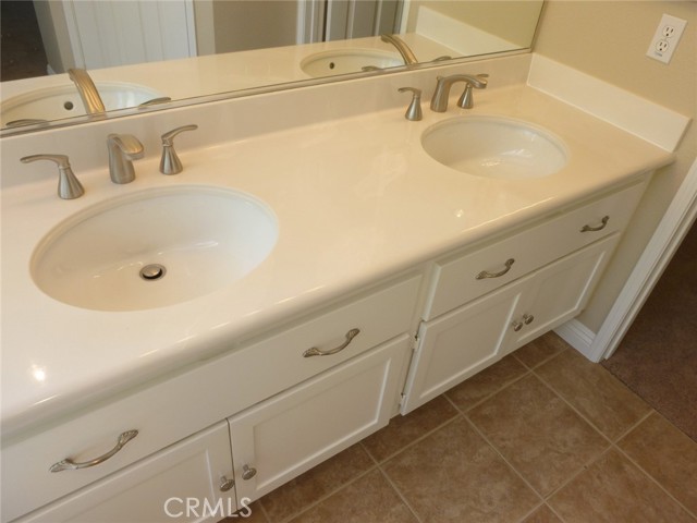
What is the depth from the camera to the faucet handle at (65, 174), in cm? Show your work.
Opposite edges: (32, 154), (79, 197)
Physical span across the line of sight ≈ 12.4 cm
Span in the image = √((79 - 32)² + (197 - 154)²) = 64 px
Focal length ≈ 500 px
Depth = focal length × physical span / span in the image = 500 × 12.4 / 64 = 96.9 cm
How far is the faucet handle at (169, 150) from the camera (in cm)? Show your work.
Opposite edges: (182, 125), (164, 174)
Physical span across the line of sight ≈ 11.3 cm
Span in the image = √((182 - 164)² + (174 - 125)²) = 52 px
Depth = focal length × physical span / span in the image = 500 × 11.3 / 52 = 108.7 cm
